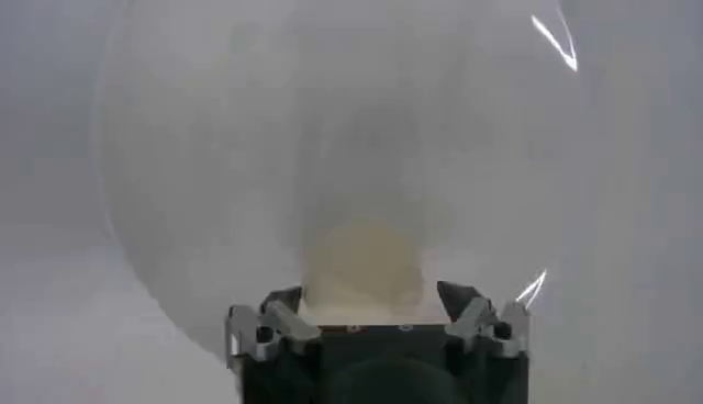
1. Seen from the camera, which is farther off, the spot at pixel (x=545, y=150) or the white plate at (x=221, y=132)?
the spot at pixel (x=545, y=150)
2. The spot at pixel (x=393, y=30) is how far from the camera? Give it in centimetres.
22.8 cm
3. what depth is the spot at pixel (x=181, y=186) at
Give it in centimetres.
20.9 cm
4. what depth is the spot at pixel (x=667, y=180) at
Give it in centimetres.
30.5 cm
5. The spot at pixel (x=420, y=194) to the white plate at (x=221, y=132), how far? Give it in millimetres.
132 mm
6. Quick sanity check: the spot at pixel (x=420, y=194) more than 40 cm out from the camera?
no
